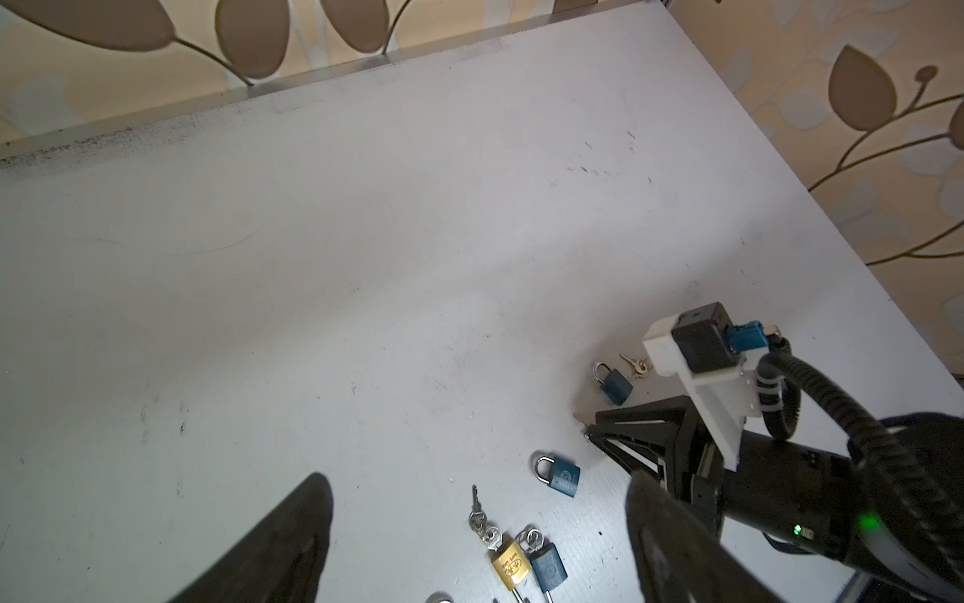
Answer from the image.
Measured against the claw, the blue padlock at (x=564, y=474) lies right.
Depth-wise, along the approach, the blue padlock at (x=564, y=474) lies in front of the fingers by 14.1 cm.
